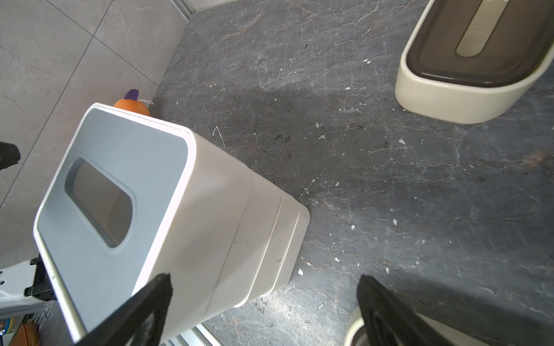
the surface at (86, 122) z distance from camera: 184 millimetres
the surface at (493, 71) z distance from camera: 194 millimetres
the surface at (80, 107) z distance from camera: 567 millimetres
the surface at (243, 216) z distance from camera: 146 millimetres
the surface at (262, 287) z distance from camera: 215 millimetres
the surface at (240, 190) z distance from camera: 136 millimetres
